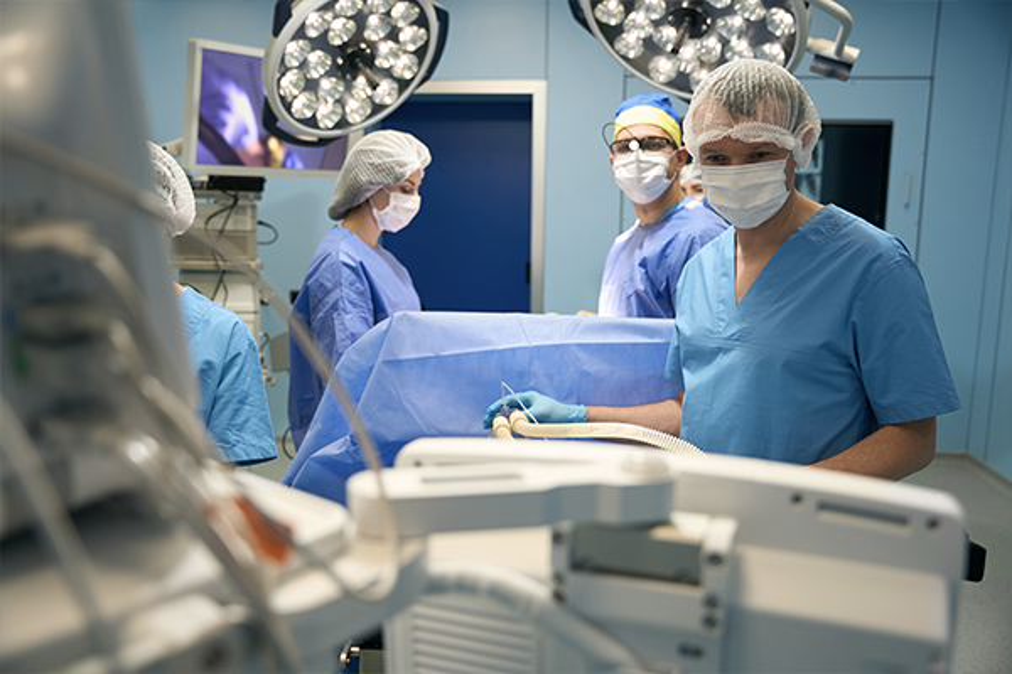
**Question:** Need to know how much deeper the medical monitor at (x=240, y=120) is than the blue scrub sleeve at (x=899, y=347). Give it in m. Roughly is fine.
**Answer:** 1.7

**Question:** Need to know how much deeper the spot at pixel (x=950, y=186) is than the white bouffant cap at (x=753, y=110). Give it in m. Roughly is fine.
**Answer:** 2.3

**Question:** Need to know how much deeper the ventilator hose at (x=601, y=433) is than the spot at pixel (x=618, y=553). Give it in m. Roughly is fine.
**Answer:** 0.7

